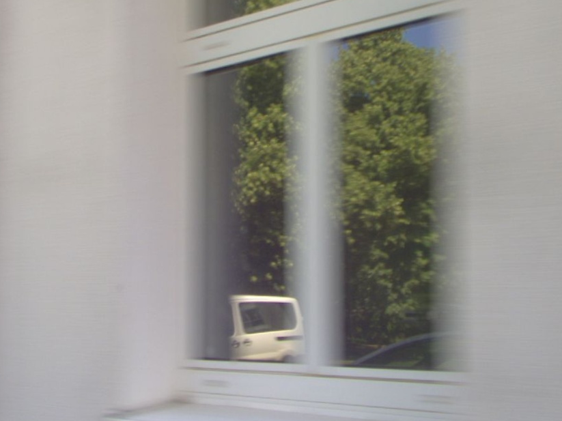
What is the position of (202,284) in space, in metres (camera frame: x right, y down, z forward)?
(-0.31, 0.28, 2.63)

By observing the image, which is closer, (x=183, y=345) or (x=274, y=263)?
(x=183, y=345)

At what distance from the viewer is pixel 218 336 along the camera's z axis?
9.73 ft

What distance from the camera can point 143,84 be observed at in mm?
2527

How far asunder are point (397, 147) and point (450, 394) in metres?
3.22

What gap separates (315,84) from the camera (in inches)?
99.4

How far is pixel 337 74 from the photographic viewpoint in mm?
2511

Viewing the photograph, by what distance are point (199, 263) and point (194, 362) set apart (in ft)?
1.25

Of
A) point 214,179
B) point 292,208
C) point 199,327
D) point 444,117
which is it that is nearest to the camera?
point 199,327

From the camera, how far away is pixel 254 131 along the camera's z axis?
658 centimetres

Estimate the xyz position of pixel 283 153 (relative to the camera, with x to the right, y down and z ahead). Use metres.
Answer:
(0.02, -0.59, 7.62)

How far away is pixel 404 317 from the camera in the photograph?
6.68 metres

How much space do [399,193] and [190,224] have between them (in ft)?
14.6

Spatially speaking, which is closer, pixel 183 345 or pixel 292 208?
pixel 183 345

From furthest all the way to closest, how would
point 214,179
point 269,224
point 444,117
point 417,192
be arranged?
point 269,224
point 417,192
point 444,117
point 214,179

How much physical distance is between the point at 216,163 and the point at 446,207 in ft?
13.4

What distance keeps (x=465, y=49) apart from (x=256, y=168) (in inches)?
198

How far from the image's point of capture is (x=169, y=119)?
267 cm

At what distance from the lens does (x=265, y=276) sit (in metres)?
7.12

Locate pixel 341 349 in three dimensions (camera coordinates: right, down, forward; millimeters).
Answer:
(212, 469, 2360)

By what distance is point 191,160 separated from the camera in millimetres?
2754

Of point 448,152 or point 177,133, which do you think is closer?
point 177,133

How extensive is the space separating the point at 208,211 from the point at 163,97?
1.57 feet
